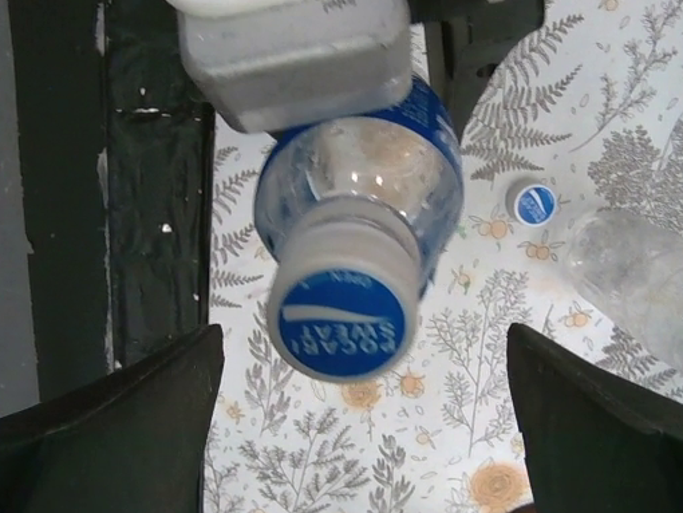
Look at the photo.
By my estimate, the spot at pixel 51,162 is 35.6 centimetres from the camera.
The spot at pixel 51,162 and the spot at pixel 656,231 sit about 38.1 centimetres from each other.
The nearer to the camera, of the spot at pixel 364,0 and the spot at pixel 174,153, is the spot at pixel 364,0.
